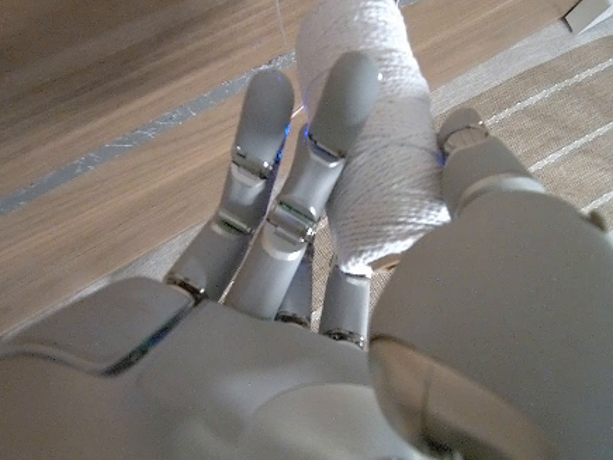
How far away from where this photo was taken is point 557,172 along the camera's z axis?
55.5 centimetres

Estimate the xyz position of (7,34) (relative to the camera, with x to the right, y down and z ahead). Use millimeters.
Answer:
(-128, -77, 141)

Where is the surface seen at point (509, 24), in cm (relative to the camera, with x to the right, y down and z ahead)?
(31.4, -29.2, 48.8)

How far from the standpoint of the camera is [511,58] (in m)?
0.590

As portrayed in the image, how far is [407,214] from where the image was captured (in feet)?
0.328

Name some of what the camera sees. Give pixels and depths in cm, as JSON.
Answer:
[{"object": "white wound spool", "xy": [383, 125], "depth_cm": 10.9}]

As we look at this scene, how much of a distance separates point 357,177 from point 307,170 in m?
0.019

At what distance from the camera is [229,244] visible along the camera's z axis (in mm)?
105

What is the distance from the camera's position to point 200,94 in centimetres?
24.1

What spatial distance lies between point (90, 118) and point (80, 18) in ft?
0.216

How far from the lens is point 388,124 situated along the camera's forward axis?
0.357 feet

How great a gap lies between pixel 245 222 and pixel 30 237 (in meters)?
0.275

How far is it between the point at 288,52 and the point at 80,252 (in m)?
0.301

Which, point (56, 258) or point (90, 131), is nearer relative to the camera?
point (90, 131)

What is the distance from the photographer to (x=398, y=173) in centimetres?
10.3

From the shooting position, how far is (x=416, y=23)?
1.068ft

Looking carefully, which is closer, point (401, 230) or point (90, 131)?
point (401, 230)

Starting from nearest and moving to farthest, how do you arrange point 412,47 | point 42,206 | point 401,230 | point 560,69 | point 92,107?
point 401,230, point 92,107, point 42,206, point 412,47, point 560,69
